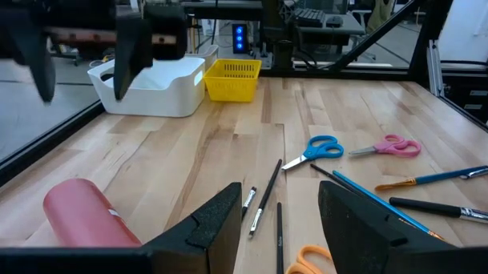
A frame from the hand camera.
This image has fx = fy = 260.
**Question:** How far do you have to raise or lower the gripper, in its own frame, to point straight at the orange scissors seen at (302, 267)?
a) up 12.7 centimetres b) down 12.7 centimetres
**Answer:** b) down 12.7 centimetres

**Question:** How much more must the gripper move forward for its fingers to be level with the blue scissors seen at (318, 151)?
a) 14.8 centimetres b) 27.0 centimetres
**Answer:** b) 27.0 centimetres

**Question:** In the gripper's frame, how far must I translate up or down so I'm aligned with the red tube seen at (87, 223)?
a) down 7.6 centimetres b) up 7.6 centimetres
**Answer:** a) down 7.6 centimetres

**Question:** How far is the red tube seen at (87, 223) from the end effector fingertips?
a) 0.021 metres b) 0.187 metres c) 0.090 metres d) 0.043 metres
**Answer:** b) 0.187 metres

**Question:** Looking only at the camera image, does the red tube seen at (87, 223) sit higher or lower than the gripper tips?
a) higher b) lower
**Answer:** b) lower

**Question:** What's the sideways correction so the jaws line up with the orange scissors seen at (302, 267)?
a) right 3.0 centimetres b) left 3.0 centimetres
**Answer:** a) right 3.0 centimetres

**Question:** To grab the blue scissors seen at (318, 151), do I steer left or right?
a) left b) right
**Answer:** b) right

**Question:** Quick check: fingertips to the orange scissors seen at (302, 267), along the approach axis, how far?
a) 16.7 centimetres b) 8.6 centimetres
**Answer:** b) 8.6 centimetres

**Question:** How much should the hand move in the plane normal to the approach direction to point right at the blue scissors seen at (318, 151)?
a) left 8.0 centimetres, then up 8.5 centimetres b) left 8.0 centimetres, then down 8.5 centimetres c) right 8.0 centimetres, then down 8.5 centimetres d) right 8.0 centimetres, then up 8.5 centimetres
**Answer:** c) right 8.0 centimetres, then down 8.5 centimetres

